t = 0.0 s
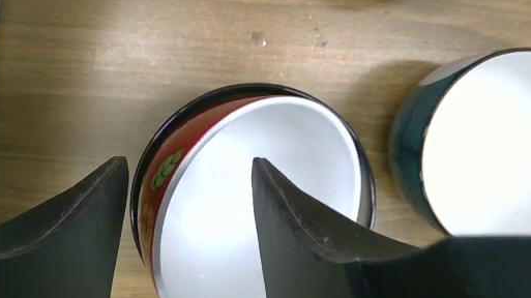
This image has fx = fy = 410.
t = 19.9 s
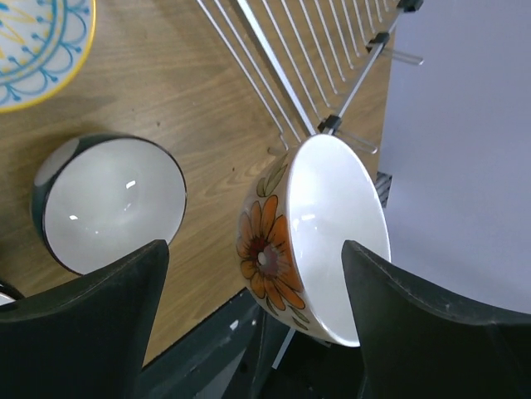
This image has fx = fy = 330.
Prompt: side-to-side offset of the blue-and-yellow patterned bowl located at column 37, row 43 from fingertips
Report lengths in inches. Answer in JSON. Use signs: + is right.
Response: {"right_in": -5.2}

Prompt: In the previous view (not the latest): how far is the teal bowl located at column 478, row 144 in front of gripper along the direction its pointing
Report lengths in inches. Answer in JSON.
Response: {"answer_in": 2.7}

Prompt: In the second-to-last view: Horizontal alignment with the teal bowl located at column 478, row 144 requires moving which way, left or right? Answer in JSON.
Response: {"answer": "right"}

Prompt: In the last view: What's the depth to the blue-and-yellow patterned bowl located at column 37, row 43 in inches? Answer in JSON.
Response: {"answer_in": 7.7}

